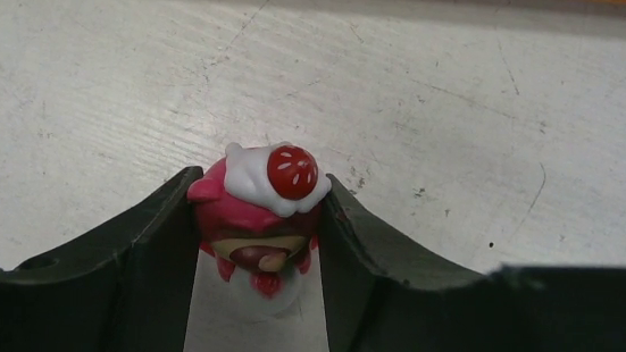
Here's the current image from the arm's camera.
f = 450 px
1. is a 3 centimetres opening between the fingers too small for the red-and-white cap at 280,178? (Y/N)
N.
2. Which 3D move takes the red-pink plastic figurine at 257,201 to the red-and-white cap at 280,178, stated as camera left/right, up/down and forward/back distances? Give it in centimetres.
0.6 centimetres right, 0.6 centimetres up, 0.3 centimetres back.
